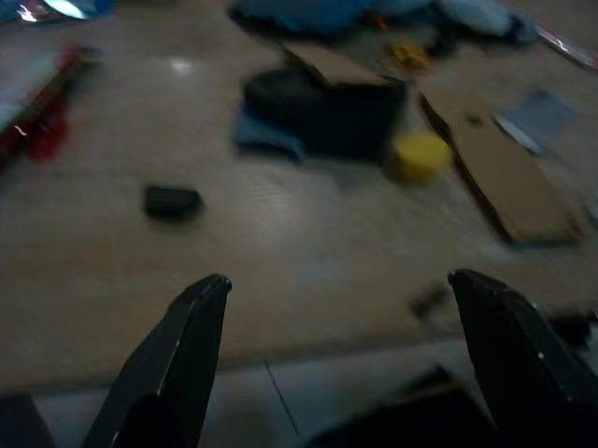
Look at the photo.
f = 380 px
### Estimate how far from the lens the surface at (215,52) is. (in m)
0.348

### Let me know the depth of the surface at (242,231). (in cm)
20.9

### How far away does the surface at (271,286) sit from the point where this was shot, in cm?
18.6

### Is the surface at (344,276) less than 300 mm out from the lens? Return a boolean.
True

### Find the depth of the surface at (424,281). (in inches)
7.5

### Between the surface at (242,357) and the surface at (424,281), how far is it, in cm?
9.5

